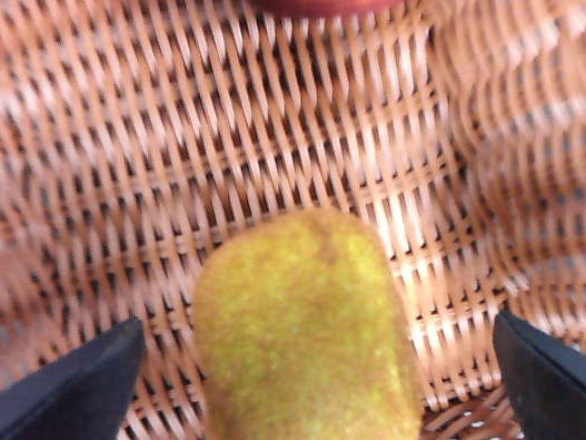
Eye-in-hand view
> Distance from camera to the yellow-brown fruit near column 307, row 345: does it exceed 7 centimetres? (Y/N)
Y.
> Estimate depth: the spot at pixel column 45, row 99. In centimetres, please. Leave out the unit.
15.8
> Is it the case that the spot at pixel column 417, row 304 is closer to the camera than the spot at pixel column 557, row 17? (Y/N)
N.
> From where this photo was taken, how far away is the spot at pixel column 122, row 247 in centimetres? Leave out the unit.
16.0
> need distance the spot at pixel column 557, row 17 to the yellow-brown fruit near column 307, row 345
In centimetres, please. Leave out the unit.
9.9
